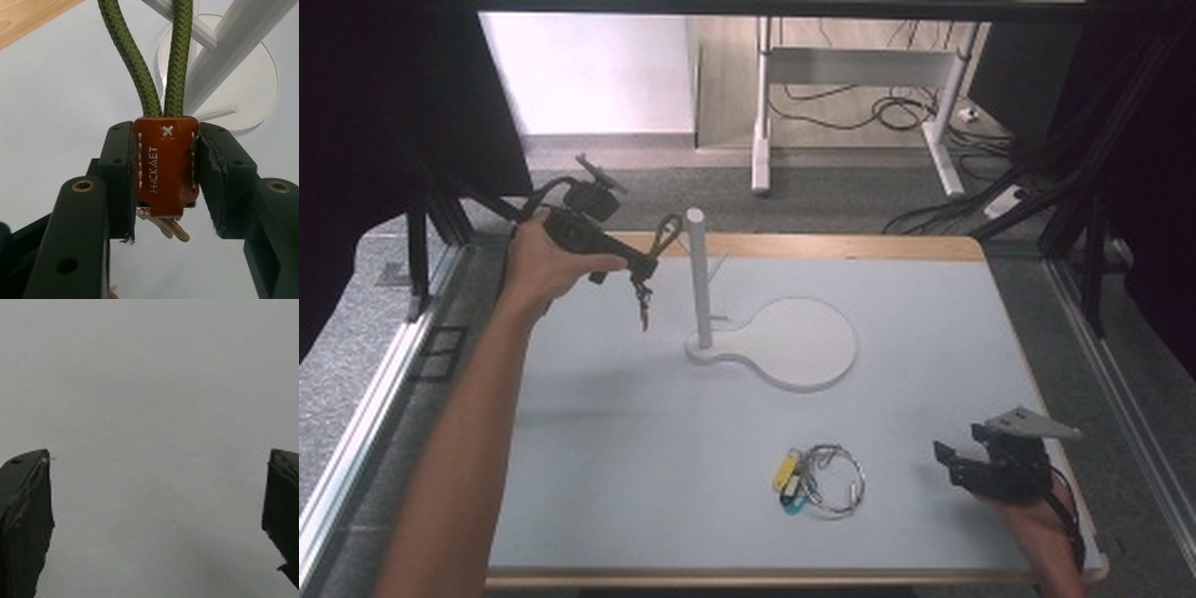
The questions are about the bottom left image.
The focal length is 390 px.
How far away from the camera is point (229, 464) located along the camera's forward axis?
0.148m

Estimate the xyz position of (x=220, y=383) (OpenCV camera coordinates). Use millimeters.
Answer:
(30, -28, 169)

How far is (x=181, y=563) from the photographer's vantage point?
0.415 ft

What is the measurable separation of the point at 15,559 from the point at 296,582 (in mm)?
61

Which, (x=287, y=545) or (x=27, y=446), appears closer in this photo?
(x=287, y=545)

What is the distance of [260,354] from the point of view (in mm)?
180

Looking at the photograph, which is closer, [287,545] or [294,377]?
[287,545]

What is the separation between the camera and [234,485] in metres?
0.143

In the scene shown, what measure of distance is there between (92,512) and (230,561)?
0.050 m

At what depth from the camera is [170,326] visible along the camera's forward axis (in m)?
0.187

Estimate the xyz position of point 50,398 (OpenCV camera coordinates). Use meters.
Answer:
(-0.042, -0.021, 0.161)

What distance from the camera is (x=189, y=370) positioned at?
6.80 inches

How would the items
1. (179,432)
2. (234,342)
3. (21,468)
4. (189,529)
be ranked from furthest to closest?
(234,342) > (179,432) > (189,529) > (21,468)

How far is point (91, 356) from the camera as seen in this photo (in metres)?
0.175

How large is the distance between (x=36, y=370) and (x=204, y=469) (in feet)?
0.283

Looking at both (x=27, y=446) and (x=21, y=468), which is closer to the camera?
(x=21, y=468)

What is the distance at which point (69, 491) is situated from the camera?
138 mm

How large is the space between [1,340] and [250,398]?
11.8cm

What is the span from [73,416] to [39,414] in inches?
0.55

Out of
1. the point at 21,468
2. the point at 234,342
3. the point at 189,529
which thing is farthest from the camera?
the point at 234,342

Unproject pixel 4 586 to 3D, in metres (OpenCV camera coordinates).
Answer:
(-0.026, 0.025, 0.066)

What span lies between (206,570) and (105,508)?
0.040m

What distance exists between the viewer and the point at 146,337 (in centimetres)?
18.3
